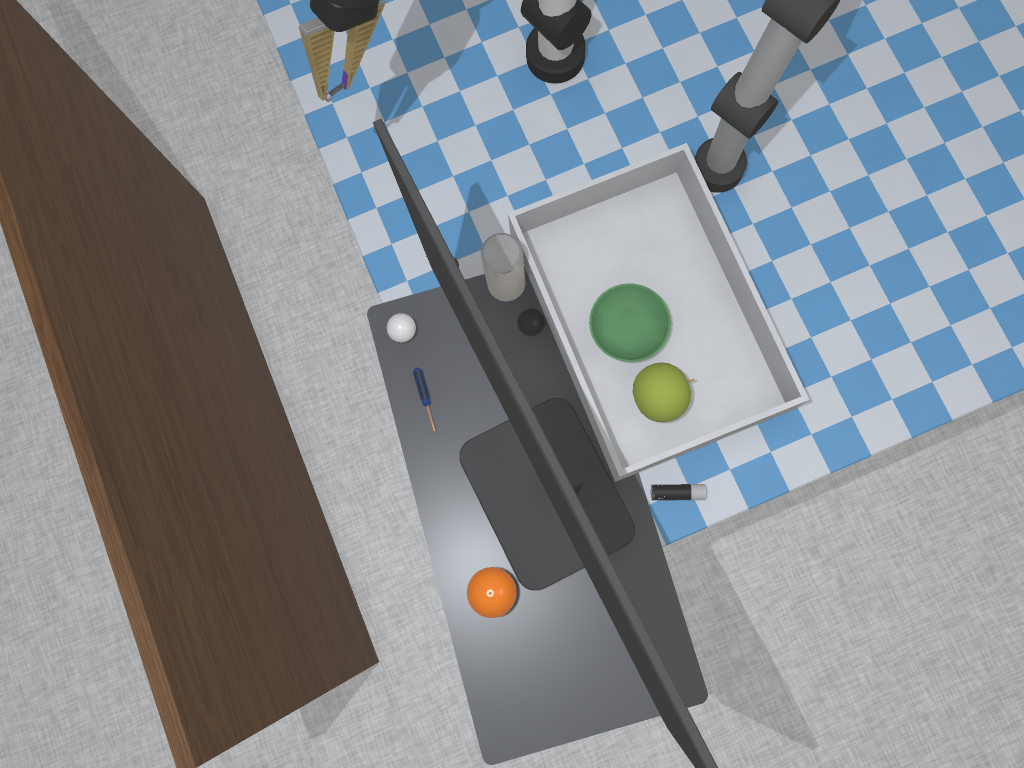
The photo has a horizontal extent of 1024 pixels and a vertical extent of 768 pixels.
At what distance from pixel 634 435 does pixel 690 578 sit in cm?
89.5

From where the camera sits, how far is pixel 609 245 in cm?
126.4

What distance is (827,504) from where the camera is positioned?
2014 mm

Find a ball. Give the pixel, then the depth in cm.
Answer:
[531,322], 120.9 cm

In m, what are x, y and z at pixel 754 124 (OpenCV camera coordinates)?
(0.291, -0.311, 1.078)

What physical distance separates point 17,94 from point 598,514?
1.003m

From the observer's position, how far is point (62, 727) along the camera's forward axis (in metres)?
1.989

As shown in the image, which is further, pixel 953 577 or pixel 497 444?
pixel 953 577

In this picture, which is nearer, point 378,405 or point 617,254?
point 617,254

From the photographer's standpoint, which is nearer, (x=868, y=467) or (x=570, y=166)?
(x=570, y=166)

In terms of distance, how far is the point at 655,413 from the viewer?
1154 mm

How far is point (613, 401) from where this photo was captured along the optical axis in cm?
122.0

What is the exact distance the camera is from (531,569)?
1174 mm

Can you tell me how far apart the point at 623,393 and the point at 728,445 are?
0.156 m

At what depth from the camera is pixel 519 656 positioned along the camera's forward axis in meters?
1.163

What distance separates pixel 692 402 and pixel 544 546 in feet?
0.912

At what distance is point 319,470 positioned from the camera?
207.7 centimetres

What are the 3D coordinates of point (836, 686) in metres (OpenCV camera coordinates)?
(0.700, 0.652, 1.938)
